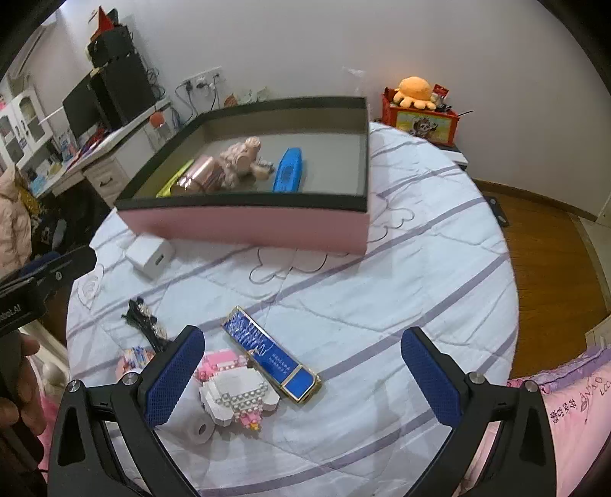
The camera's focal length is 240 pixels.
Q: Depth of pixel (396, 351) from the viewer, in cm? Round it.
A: 14 cm
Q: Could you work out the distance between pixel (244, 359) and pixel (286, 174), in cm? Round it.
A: 18 cm
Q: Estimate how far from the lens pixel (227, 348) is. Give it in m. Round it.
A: 0.16 m
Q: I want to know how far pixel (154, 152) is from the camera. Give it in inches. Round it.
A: 38 in
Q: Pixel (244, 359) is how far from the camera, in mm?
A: 147 mm
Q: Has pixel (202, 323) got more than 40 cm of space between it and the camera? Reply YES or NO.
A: NO
